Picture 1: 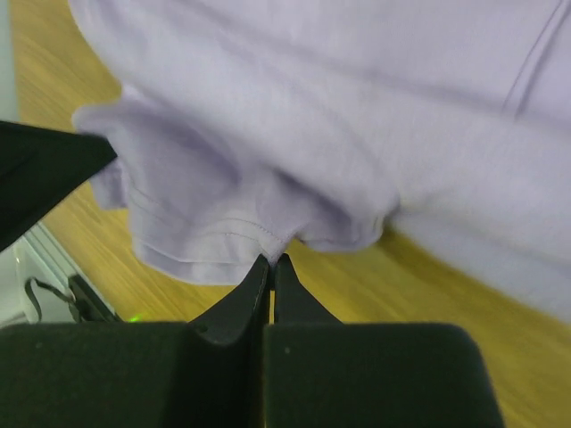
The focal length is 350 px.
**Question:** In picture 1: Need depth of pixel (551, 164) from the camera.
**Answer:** approx. 10.9 centimetres

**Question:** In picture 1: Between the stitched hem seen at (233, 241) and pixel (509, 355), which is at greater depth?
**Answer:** the stitched hem seen at (233, 241)

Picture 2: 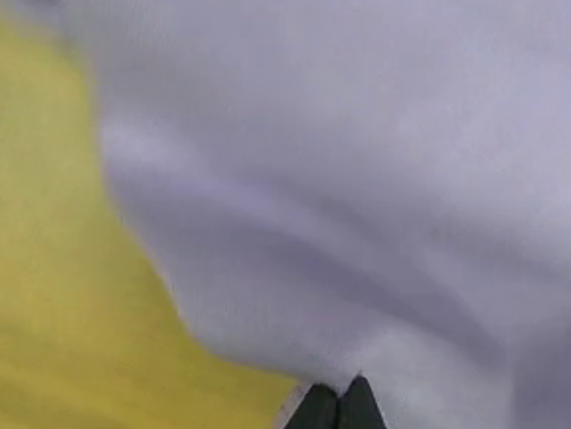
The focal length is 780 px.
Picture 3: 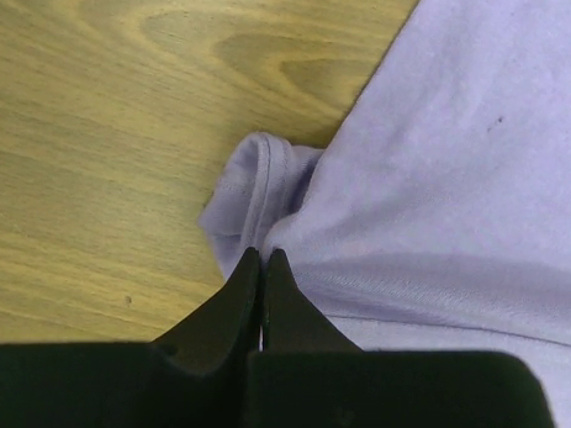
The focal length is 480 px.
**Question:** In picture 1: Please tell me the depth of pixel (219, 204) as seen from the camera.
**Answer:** approx. 18.7 centimetres

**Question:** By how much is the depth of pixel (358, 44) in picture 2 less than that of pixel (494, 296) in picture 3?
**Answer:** 2.8 centimetres

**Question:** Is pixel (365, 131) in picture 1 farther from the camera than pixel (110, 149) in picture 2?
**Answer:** no

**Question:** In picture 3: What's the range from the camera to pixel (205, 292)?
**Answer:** approx. 19.6 centimetres

